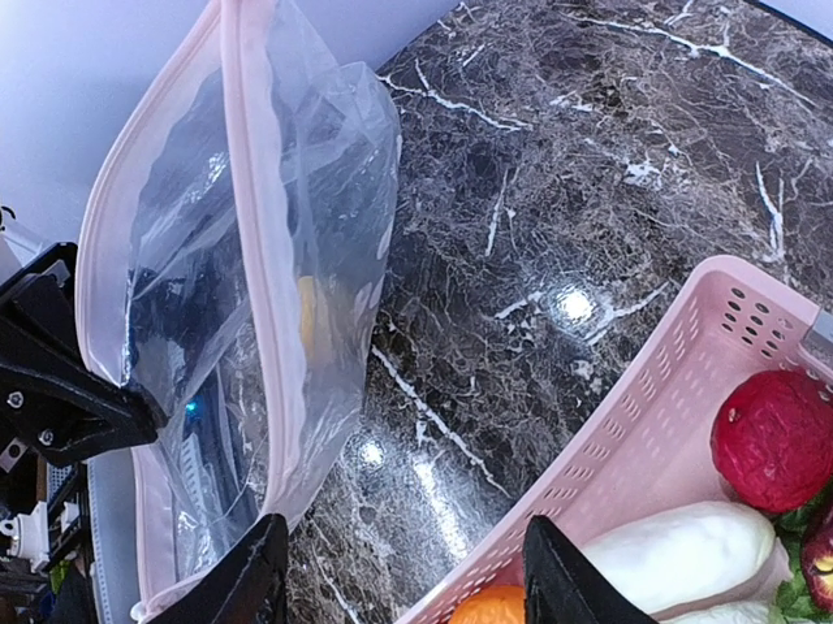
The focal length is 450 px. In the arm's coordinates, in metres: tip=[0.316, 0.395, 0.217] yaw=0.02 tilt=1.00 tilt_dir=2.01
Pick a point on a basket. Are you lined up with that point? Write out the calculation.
Basket: pixel (638, 462)
Where the gripper would land if lowered vertically: (578, 508)
Error right in the picture ≈ 0.041 m
Error up in the picture ≈ 0.024 m
Picture right, in the arm's axes = (cos(yaw), sin(yaw)) = (cos(0.02), sin(0.02)) = (1.000, 0.020)
Picture up, in the arm's axes = (-sin(yaw), cos(yaw)) = (-0.020, 1.000)
Move = error right × picture right + error up × picture up = 0.041 × (1.000, 0.020) + 0.024 × (-0.020, 1.000) = (0.041, 0.025) m
Target = tip + move = (0.316, 0.395) + (0.041, 0.025) = (0.357, 0.420) m
Length of the move = √(0.041² + 0.025²) = 0.048 m
Lined up (within 0.02 m)? 0.048 ≥ 0.02, so no
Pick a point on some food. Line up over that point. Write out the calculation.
Food: pixel (773, 425)
Where the gripper would land if lowered vertically: (578, 508)
Error right in the picture ≈ 0.114 m
Error up in the picture ≈ 0.024 m
Picture right, in the arm's axes = (cos(yaw), sin(yaw)) = (cos(0.02), sin(0.02)) = (1.000, 0.020)
Picture up, in the arm's axes = (-sin(yaw), cos(yaw)) = (-0.020, 1.000)
Move = error right × picture right + error up × picture up = 0.114 × (1.000, 0.020) + 0.024 × (-0.020, 1.000) = (0.114, 0.026) m
Target = tip + move = (0.316, 0.395) + (0.114, 0.026) = (0.430, 0.421) m
Length of the move = √(0.114² + 0.026²) = 0.117 m
Lined up to begin with (within 0.02 m)? 0.117 ≥ 0.02, so no
